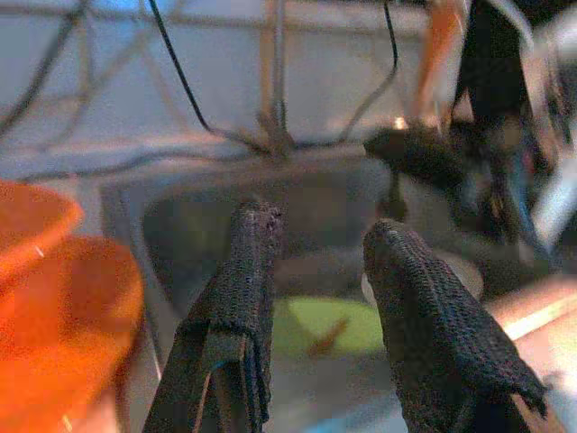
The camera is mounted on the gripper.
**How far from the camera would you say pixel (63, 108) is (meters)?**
0.470 m.

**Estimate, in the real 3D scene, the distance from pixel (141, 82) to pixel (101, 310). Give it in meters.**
0.380 m.

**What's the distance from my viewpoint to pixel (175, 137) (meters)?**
0.557 m.

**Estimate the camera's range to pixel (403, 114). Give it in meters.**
0.767 m.

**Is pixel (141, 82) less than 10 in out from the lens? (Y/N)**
N.

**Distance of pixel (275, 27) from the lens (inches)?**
20.8 in.

